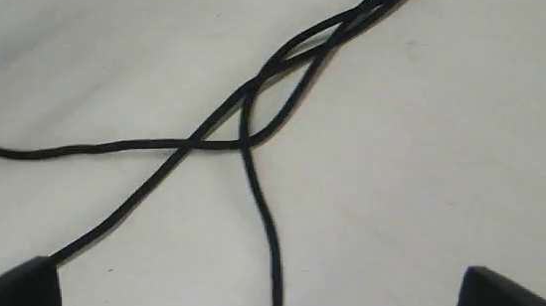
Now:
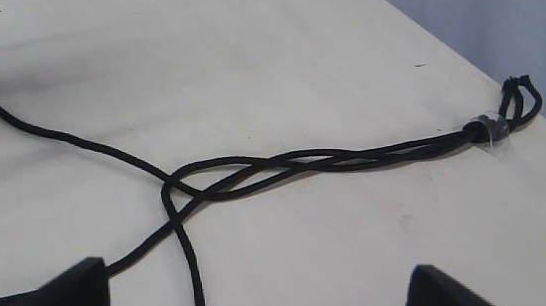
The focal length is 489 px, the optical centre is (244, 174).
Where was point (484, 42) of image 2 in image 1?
out of view
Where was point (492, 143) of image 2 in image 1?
out of view
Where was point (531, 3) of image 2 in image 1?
out of view
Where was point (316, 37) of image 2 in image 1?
out of view
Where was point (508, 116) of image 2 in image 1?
out of view
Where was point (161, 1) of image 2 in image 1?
out of view
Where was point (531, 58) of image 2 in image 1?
out of view
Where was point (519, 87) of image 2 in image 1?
out of view
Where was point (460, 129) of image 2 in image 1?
out of view
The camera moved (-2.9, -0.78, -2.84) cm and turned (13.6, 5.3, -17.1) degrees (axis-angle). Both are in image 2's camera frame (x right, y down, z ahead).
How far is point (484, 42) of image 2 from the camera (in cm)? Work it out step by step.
In image 1: out of view, so can't triangulate
Depth by eye ≈ 85.5 cm
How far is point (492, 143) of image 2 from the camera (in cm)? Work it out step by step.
In image 1: out of view, so can't triangulate
Depth by eye ≈ 51.1 cm
